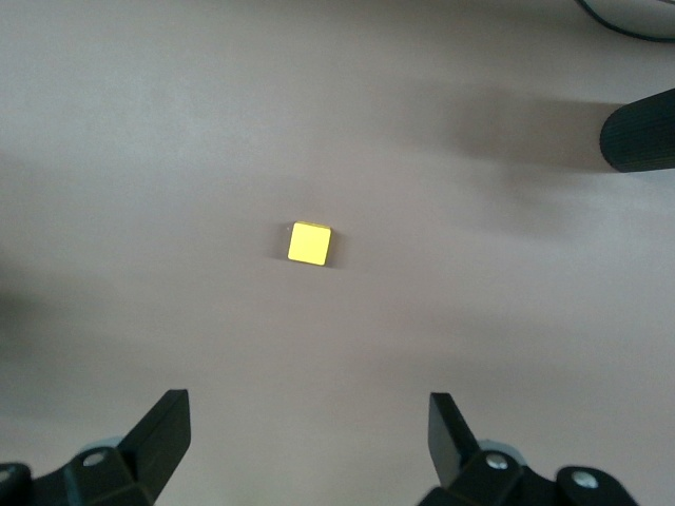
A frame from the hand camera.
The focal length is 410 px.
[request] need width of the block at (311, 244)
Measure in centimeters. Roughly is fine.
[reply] 5cm, roughly.
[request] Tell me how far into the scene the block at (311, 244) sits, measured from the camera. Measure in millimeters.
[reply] The depth is 553mm.
